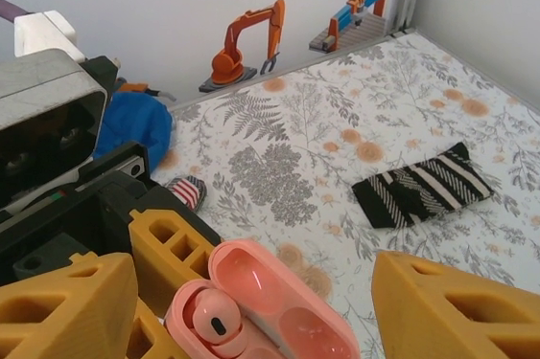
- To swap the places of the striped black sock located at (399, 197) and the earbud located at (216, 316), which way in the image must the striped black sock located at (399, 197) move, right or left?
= left
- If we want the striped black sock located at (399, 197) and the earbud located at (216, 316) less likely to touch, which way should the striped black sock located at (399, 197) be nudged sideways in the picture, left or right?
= right
